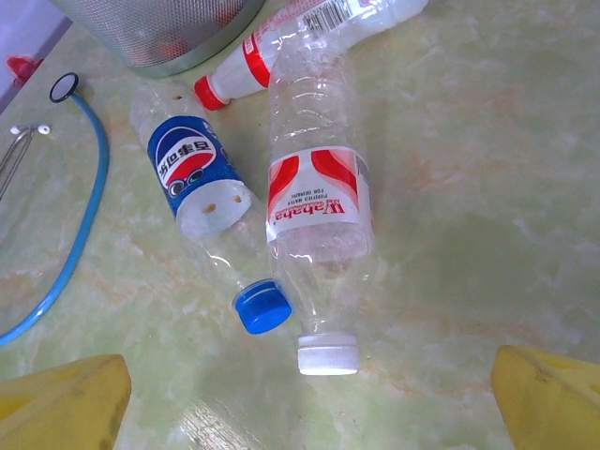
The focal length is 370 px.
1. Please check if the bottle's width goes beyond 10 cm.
No.
